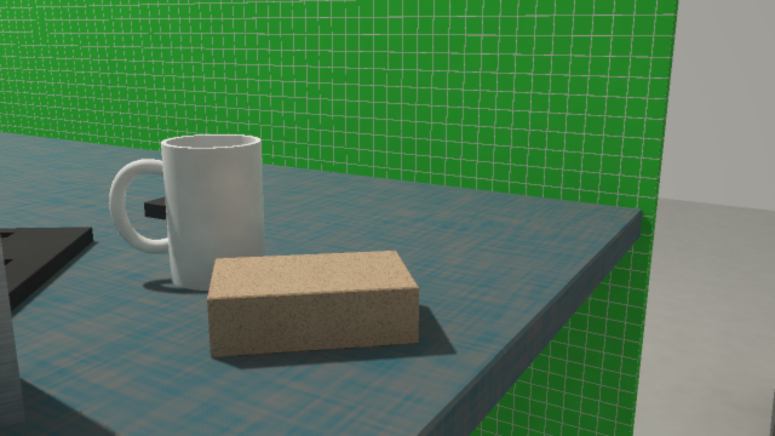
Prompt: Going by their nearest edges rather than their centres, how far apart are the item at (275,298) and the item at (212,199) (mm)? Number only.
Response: 36

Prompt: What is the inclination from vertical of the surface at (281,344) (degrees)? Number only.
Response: 0

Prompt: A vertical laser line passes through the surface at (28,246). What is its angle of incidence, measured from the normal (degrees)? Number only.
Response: 0

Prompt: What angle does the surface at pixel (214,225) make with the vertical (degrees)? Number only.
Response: 0

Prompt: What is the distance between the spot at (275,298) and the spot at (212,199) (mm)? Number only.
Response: 115

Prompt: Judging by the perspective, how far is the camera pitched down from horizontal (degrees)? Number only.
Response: 15

